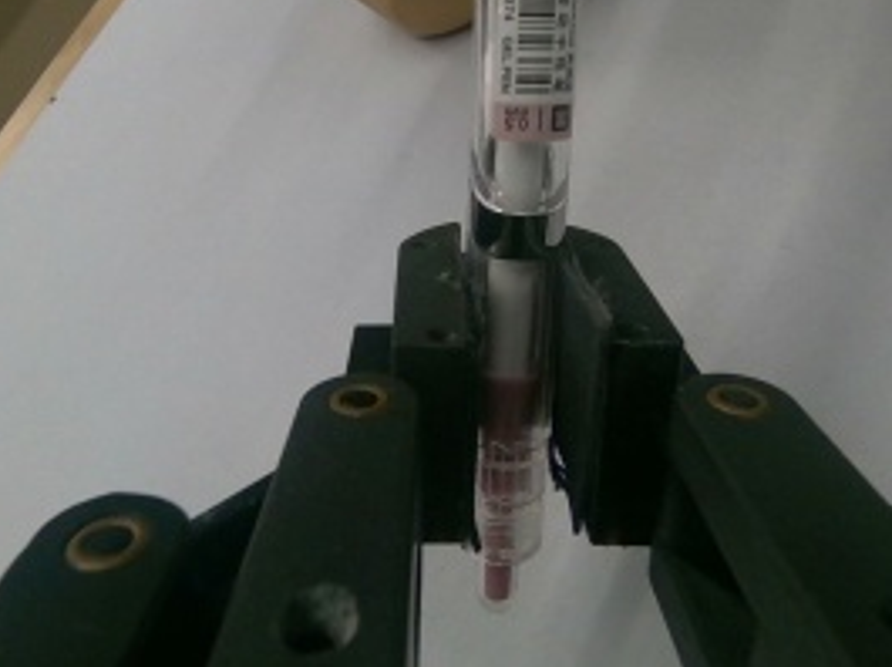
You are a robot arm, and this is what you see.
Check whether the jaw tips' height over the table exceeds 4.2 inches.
No
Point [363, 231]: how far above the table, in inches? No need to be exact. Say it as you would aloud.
Zero inches
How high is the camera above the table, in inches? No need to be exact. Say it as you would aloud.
Five inches
